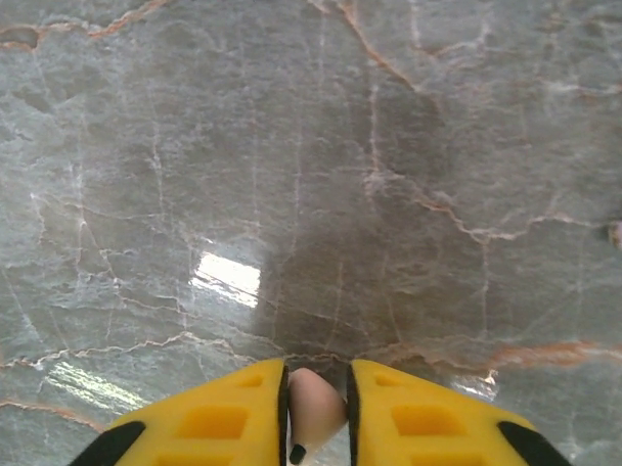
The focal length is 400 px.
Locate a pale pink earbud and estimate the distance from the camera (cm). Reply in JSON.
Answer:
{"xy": [315, 403], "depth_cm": 8.9}

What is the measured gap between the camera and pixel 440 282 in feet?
0.289

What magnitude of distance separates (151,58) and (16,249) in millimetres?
64

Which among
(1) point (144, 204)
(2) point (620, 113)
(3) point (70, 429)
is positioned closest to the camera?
(2) point (620, 113)

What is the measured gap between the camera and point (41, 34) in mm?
91

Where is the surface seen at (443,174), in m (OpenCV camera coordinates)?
(0.028, -0.012, 0.083)

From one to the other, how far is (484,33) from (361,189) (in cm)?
3.8

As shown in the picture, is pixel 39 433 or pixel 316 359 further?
pixel 39 433

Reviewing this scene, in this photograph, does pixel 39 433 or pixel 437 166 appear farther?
pixel 39 433

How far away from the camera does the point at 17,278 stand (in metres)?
0.109

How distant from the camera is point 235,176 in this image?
0.091 metres

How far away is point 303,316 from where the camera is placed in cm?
9.6

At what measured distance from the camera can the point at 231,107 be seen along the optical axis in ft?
0.286

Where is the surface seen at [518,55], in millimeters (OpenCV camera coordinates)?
(40, -34, 75)

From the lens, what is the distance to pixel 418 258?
0.088 metres

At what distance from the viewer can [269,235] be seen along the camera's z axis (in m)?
0.093

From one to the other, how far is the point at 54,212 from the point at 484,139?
0.103 m

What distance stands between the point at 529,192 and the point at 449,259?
0.021m
